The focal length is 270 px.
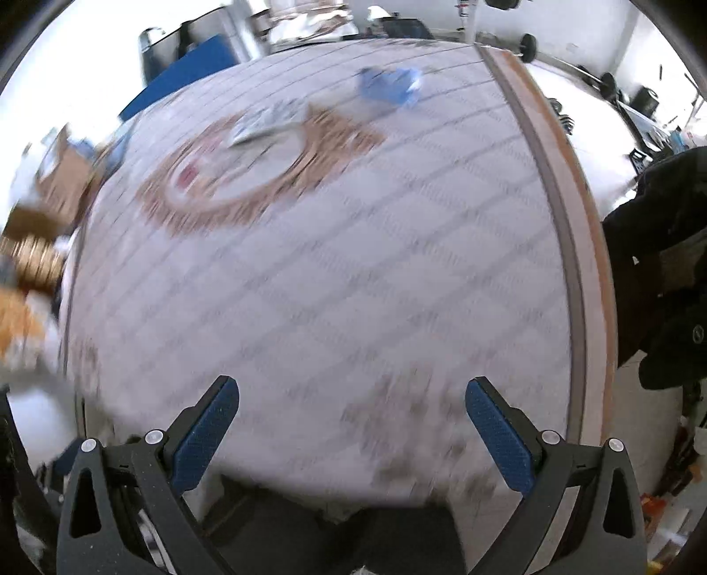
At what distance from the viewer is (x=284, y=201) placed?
0.281m

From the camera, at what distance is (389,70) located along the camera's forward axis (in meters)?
0.307

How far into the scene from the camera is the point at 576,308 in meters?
0.212

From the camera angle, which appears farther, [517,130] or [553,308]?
[517,130]

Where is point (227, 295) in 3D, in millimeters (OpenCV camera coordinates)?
(-133, -6, 269)

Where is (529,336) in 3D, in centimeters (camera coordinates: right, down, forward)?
(16.8, 3.4, 21.7)

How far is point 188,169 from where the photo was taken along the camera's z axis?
32.5 cm

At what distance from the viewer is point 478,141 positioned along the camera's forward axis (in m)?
0.263

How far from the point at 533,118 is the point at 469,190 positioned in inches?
7.90

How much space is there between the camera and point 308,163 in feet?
0.941

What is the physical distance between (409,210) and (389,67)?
0.284 m

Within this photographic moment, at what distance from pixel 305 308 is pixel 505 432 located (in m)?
0.207

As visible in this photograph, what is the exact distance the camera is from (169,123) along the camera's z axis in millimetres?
376

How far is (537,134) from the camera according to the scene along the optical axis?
255 mm

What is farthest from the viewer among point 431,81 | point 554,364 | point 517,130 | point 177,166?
point 177,166

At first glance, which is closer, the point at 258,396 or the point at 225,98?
the point at 258,396

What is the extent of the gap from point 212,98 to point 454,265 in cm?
52.2
